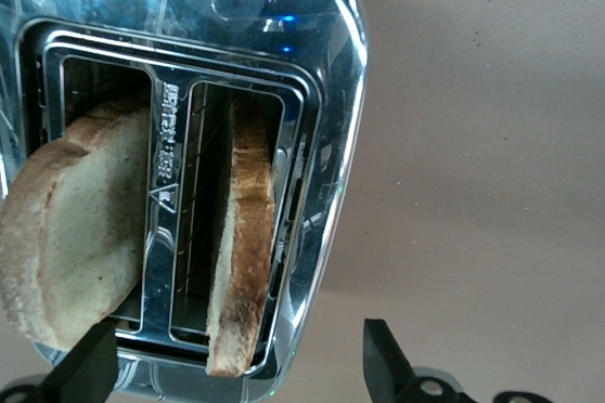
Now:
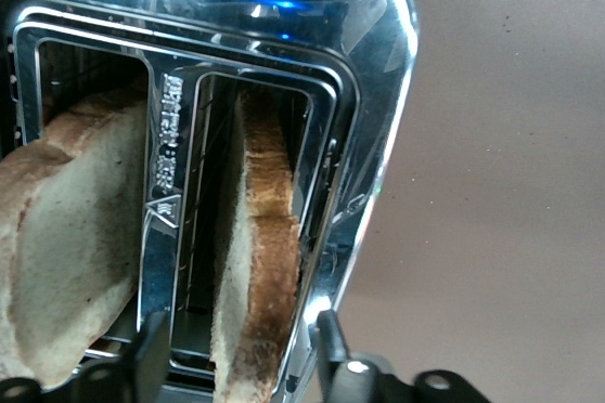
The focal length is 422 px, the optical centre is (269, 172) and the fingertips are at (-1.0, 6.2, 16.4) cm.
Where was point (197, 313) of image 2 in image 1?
[196, 298]
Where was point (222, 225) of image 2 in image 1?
[218, 219]
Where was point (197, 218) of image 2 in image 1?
[195, 209]
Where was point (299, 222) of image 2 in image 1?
[275, 204]
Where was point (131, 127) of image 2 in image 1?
[137, 130]
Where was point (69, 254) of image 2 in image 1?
[85, 234]
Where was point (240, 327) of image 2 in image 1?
[225, 288]
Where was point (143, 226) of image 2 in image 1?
[147, 213]
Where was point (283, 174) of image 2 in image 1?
[263, 166]
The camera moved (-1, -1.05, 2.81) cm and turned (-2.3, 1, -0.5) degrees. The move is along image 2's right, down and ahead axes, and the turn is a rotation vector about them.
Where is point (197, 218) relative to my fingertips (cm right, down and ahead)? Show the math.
Same point in image 1: (195, 209)
Lens distortion: small
With the camera's turn undone = (195, 209) rotated by (2.3, -1, 0.5) degrees = (187, 191)
Parallax in y = 191 - 218 = -27 px
Pixels from centre = 191 - 172 = 19 px
Depth = (focal length · move down - pixels from centre · move ahead) / parallax = (422 · (-1.05) - 19 · 2.81) / (-27) = (-443.1 - 53.39) / (-27) = -496.49 / (-27) = 18.4 cm
Right of the camera = (x - centre x) · depth / focal length = (197 - 269) · 18.4 / 422 = -3.1 cm
Down from the camera = (y - centre y) · depth / focal length = (218 - 172) · 18.4 / 422 = 2.0 cm
From the fingertips = (right, down, depth) - fingertips = (-3.1, 2.0, 18.4) - (-1.0, 6.2, 16.4) = (-2.1, -4.2, 2.0) cm
Is that point where the fingertips would close? no
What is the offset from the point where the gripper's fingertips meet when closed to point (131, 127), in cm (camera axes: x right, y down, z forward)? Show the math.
Same point in image 1: (137, 130)
Lens distortion: small
With the camera's turn undone = (137, 130) rotated by (2.3, -1, 0.5) degrees = (129, 111)
Parallax in y = 111 - 127 = -16 px
Pixels from centre = 111 - 172 = -61 px
Depth = (focal length · move down - pixels from centre · move ahead) / parallax = (422 · (-1.05) - (-61) · 2.81) / (-16) = (-443.1 - (-171.41)) / (-16) = -271.69 / (-16) = 17.0 cm
Right of the camera = (x - centre x) · depth / focal length = (131 - 269) · 17.0 / 422 = -5.6 cm
Down from the camera = (y - centre y) · depth / focal length = (127 - 172) · 17.0 / 422 = -1.8 cm
From the fingertips = (right, down, depth) - fingertips = (-5.6, -1.8, 17.0) - (-1.0, 6.2, 16.4) = (-4.6, -8.0, 0.6) cm
Is that point where the fingertips would close? no
